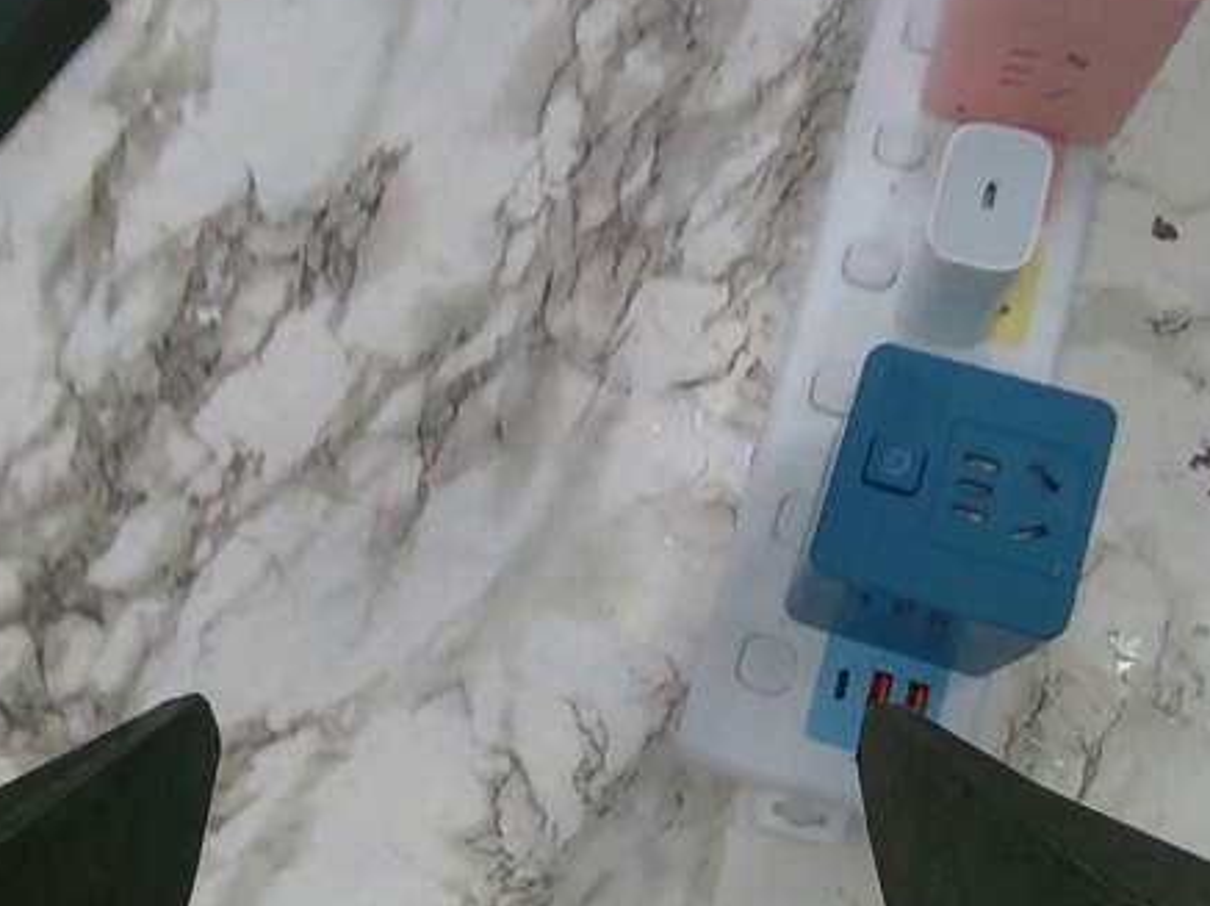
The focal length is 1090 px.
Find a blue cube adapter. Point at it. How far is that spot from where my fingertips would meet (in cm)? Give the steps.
Where the fingertips would meet: at (535, 727), depth ≈ 14.9 cm
Blue cube adapter: at (962, 505), depth ≈ 24.6 cm
Ahead = object depth - fingertip depth = 24.6 - 14.9 = 9.7 cm
Right of the fingertips ≈ 9.2 cm
Down from the fingertips ≈ -3.8 cm
Straight-line distance = √(ahead² + right² + down²) = √(9.7² + 9.2² + (-3.8)²) = 13.9 cm
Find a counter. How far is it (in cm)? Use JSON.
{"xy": [386, 466], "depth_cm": 35.7}
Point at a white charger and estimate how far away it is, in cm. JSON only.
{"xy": [984, 220], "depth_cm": 27.9}
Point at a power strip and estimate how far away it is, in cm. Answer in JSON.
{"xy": [757, 663], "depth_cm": 30.1}
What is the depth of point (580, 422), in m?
0.35
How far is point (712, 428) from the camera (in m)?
0.35
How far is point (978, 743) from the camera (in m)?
0.32
